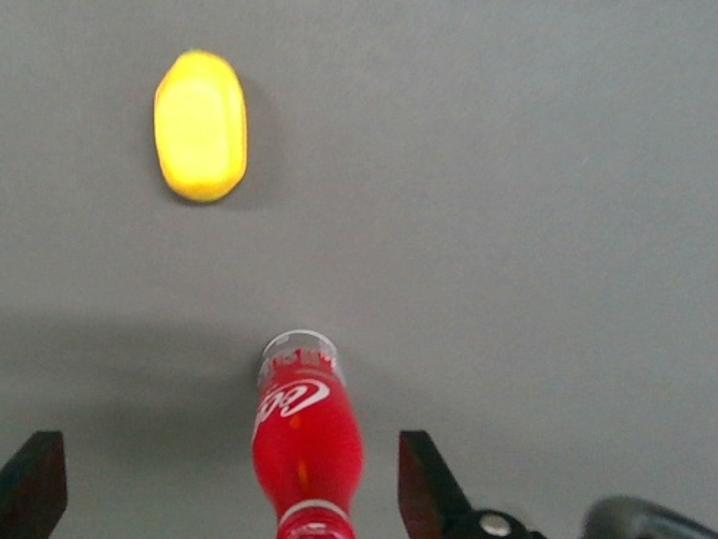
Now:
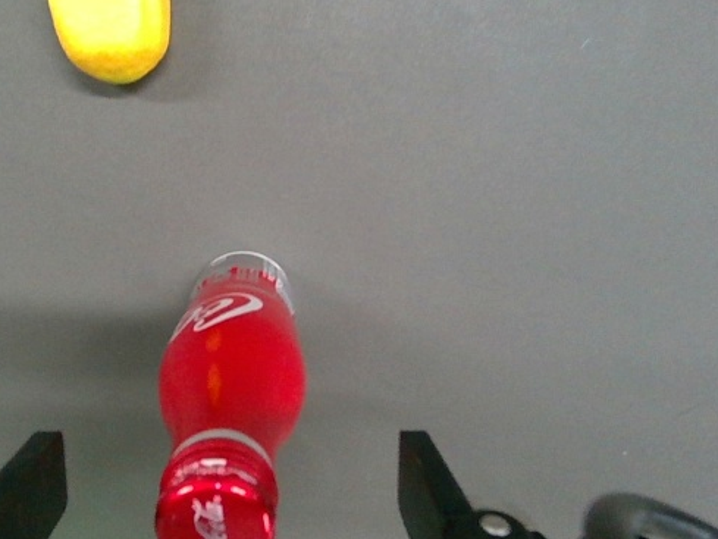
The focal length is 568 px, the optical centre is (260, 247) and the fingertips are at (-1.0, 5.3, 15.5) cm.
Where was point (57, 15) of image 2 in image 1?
[164, 156]
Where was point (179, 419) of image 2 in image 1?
[281, 491]
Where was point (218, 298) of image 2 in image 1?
[293, 385]
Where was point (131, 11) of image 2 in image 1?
[221, 152]
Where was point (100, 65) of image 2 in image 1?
[194, 191]
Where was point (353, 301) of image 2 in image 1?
[390, 370]
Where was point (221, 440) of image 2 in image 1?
[317, 508]
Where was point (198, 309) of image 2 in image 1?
[280, 394]
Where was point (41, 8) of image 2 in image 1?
[142, 140]
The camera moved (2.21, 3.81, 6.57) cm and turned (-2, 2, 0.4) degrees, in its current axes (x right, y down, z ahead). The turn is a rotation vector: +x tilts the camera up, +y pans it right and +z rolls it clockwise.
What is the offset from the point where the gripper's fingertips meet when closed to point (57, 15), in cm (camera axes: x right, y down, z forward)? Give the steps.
Match in image 1: (164, 156)
Lens distortion: small
With the camera's turn undone = (164, 156) rotated by (2, -2, -0.4) degrees = (142, 136)
Shift in y = 136 - 15 = 121 px
Pixels from centre = 136 - 247 = -111 px
Depth = (focal length × move down - pixels from centre × move ahead) / shift = (568 × 3.81 - (-111) × 6.57) / 121 = (2164.08 - (-729.27)) / 121 = 2893.35 / 121 = 23.9 cm
Right of the camera = (x - centre x) × depth / focal length = (57 - 260) × 23.9 / 568 = -8.5 cm
Down from the camera = (y - centre y) × depth / focal length = (15 - 247) × 23.9 / 568 = -9.8 cm
Offset = (right, down, depth) - fingertips = (-8.5, -9.8, 23.9) - (-1.0, 5.3, 15.5) = (-7.5, -15.1, 8.4) cm
Would closing now pinch that exact spot? no
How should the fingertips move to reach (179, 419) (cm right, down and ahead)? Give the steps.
Match in image 1: (281, 491)
Lens distortion: small
With the camera's turn undone = (281, 491) rotated by (2, -2, -0.4) degrees = (263, 468)
Shift in x = 263 - 179 = 84 px
Pixels from centre = 263 - 260 = 3 px
Depth = (focal length × move right - pixels from centre × move ahead) / shift = (568 × 2.21 - 3 × 6.57) / 84 = (1255.28 - 19.71) / 84 = 1235.57 / 84 = 14.7 cm
Right of the camera = (x - centre x) × depth / focal length = (179 - 260) × 14.7 / 568 = -2.1 cm
Down from the camera = (y - centre y) × depth / focal length = (419 - 247) × 14.7 / 568 = 4.5 cm
Offset = (right, down, depth) - fingertips = (-2.1, 4.5, 14.7) - (-1.0, 5.3, 15.5) = (-1.1, -0.8, -0.8) cm
Would closing now pinch that exact spot? yes
